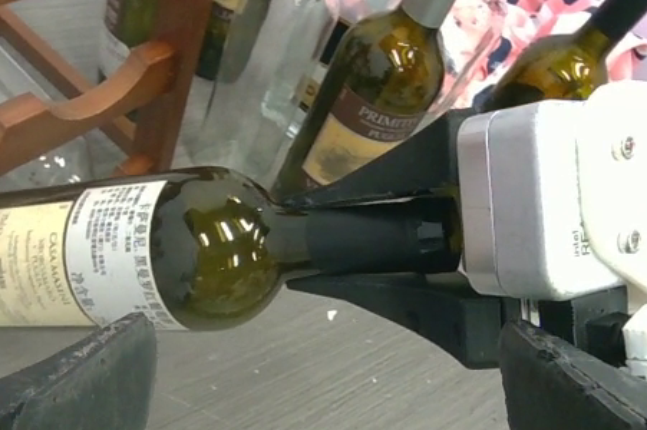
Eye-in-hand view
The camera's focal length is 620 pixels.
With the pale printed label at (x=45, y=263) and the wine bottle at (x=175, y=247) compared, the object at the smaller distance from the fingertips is the wine bottle.
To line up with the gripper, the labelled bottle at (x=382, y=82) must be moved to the left in this image.
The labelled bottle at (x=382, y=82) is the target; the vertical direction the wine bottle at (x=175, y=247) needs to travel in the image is up.
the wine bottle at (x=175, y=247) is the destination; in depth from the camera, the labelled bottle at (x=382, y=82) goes closer
